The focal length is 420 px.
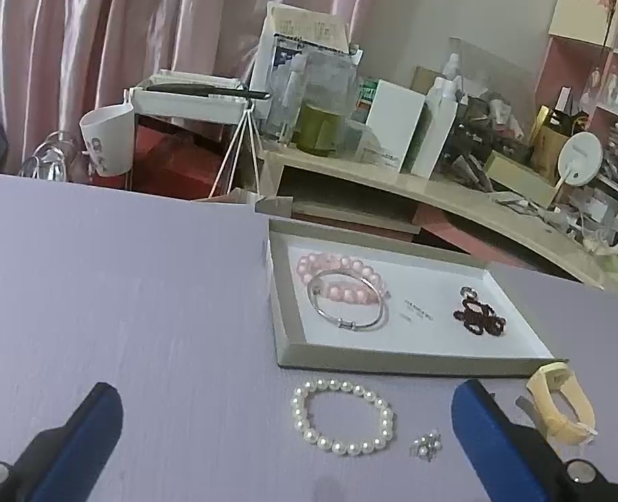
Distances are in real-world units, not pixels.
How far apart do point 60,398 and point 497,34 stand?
141.6 centimetres

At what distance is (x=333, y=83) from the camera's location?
82.2 cm

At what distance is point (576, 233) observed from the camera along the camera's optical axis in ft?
3.100

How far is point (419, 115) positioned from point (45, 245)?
0.771m

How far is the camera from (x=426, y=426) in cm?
27.3

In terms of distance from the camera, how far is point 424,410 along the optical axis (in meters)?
0.287

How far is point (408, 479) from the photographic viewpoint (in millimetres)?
229

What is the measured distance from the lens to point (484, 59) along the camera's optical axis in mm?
1112

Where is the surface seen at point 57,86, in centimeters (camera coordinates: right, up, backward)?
(-65.1, 44.4, -88.6)

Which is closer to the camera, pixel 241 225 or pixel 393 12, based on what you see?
pixel 241 225

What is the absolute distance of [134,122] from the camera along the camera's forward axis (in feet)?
2.080

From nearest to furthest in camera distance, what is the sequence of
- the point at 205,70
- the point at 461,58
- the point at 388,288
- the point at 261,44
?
the point at 388,288
the point at 261,44
the point at 205,70
the point at 461,58

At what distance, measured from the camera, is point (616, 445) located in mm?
290

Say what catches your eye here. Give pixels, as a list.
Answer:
- silver bangle (349,307)

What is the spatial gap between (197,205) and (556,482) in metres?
0.467

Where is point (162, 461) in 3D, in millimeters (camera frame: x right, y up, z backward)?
(-80, -116, -198)

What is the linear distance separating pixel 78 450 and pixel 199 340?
21.9 cm

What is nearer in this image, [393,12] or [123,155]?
[123,155]
